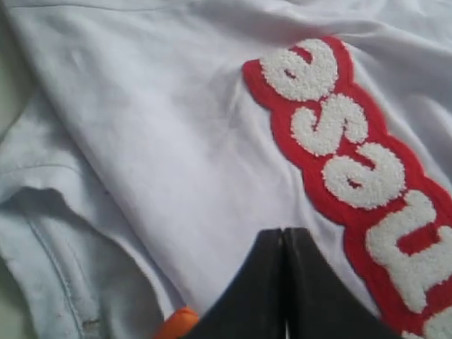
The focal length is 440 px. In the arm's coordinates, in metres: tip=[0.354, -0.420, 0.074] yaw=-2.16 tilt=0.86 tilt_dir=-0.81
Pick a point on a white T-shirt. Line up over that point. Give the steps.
White T-shirt: at (401, 136)
Spot straight below the gripper: (230, 305)
Offset right in the picture ≈ 0.096 m
Offset up in the picture ≈ 0.096 m
Picture right, in the arm's axes = (cos(yaw), sin(yaw)) = (cos(-2.16), sin(-2.16)) = (-0.556, -0.831)
Picture up, in the arm's axes = (-sin(yaw), cos(yaw)) = (0.831, -0.556)
Move = offset right × picture right + offset up × picture up = 0.096 × (-0.556, -0.831) + 0.096 × (0.831, -0.556) = (0.026, -0.133) m
New position = tip + move = (0.354, -0.420) + (0.026, -0.133) = (0.380, -0.553) m
Length of the move = √(0.026² + (-0.133)²) = 0.136 m
Lined up before moving (within 0.02 m)? 0.136 ≥ 0.02, so no
